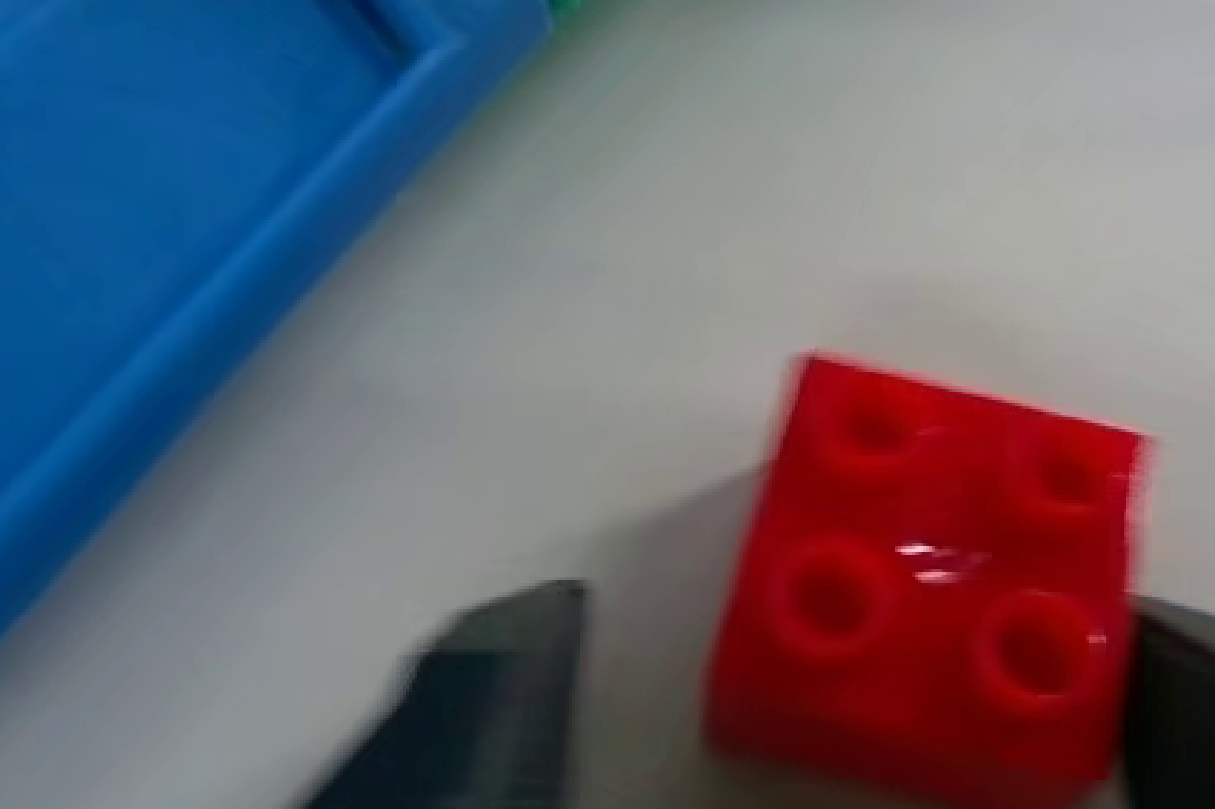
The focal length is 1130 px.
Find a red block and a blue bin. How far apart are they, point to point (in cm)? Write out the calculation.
Red block: pixel (924, 636), depth ≈ 9.2 cm
Blue bin: pixel (144, 92), depth ≈ 8.4 cm
Difference across the image ≈ 7.3 cm
Depth difference = 9.2 - 8.4 = 0.8 cm
Straight-line distance = sqrt(difference across the image^2 + depth difference^2) = sqrt(7.3^2 + 0.8^2) = 7.3 cm
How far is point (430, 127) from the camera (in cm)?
10.2
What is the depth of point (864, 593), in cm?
9.1
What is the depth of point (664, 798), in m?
0.101
